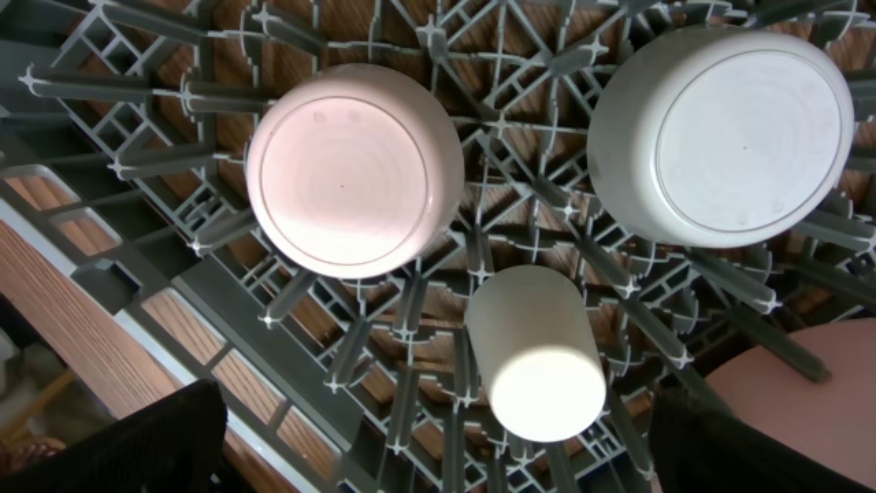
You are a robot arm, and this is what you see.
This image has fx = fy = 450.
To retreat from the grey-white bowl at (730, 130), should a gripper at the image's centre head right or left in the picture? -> Left.
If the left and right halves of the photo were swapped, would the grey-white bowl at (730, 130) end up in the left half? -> Yes.
